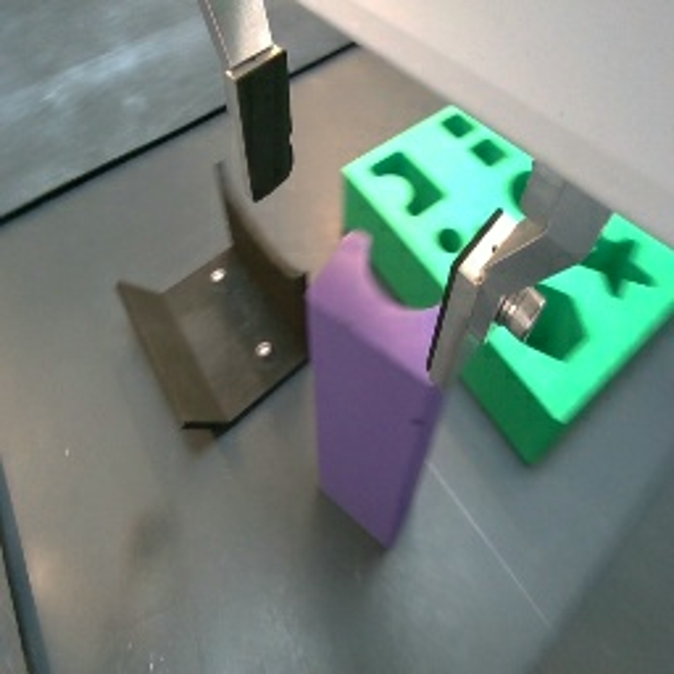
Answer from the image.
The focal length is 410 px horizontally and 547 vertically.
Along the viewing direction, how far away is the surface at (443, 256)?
31.0 cm
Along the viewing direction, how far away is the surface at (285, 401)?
31.3 cm
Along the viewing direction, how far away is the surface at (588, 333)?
27.6 cm
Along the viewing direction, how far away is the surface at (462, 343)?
12.1 cm
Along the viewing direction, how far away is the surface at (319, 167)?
44.3 cm
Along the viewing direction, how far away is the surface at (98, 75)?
43.6 cm
